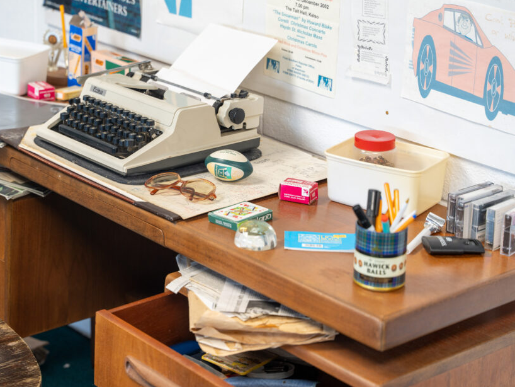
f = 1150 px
**Could you estimate how far the pencil tin seen at 379,259 is from the camera (m)?**
I'd say 1.64 m.

**What distance is the typewriter keyboard from the camera at (m)?**
Approximately 2.09 m.

**Measure how far the white typewriter seen at 151,123 and the typewriter keyboard seen at 106,126 are from each other. [m]**
Best guess: 0.09 m.

**Find the distance between the pencil tin seen at 379,259 and the white plastic tub seen at 402,178. [m]**
Best guess: 0.29 m.

**How far off is the spot at pixel 68,215 from whoever took this picture (m)?**
The camera is 2.35 m from the spot at pixel 68,215.

